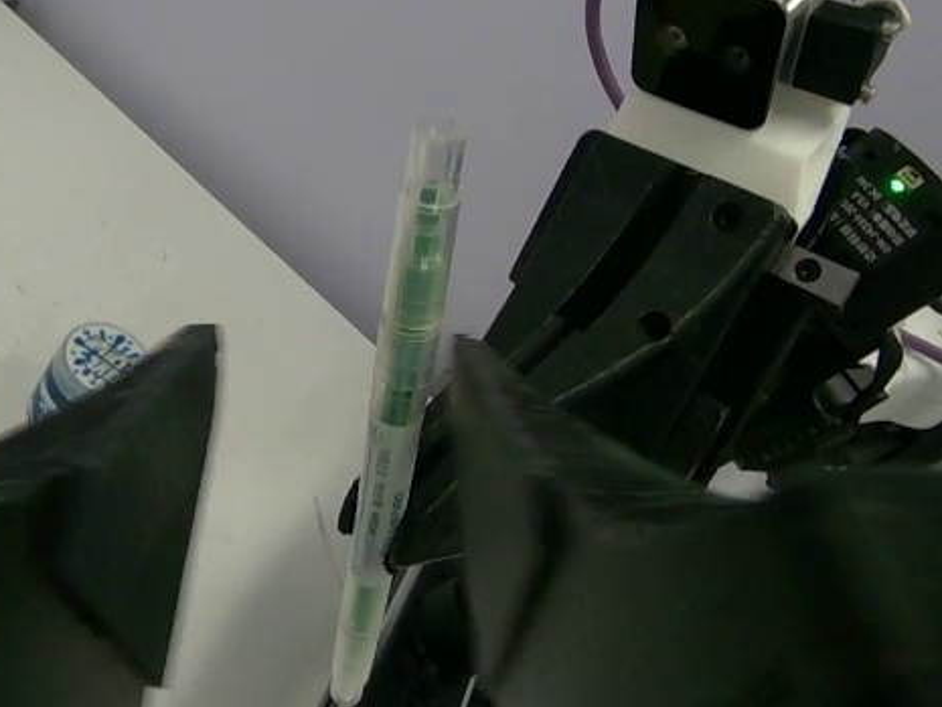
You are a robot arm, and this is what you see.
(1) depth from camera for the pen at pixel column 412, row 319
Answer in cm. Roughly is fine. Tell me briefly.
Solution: Estimated at 13 centimetres.
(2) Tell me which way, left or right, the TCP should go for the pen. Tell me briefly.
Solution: For the pen, it's right.
